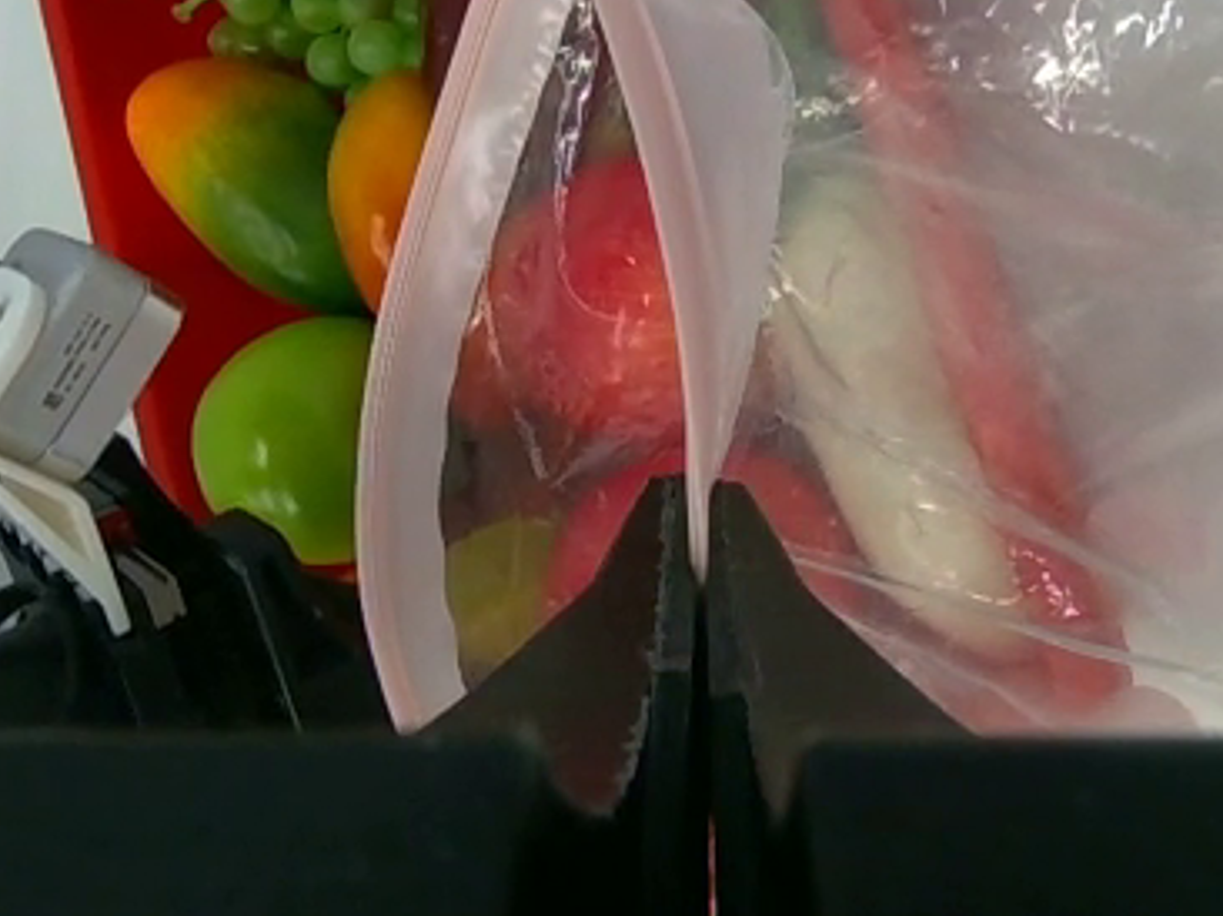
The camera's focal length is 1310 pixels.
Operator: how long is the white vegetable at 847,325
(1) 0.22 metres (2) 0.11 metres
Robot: (2) 0.11 metres
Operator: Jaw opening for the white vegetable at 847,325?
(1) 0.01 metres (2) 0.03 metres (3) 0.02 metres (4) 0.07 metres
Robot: (2) 0.03 metres
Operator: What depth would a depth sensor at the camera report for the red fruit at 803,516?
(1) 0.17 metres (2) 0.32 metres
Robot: (2) 0.32 metres
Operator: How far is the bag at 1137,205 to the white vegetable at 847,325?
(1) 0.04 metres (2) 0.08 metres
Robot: (2) 0.08 metres
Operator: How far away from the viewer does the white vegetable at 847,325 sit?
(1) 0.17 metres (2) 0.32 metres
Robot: (2) 0.32 metres
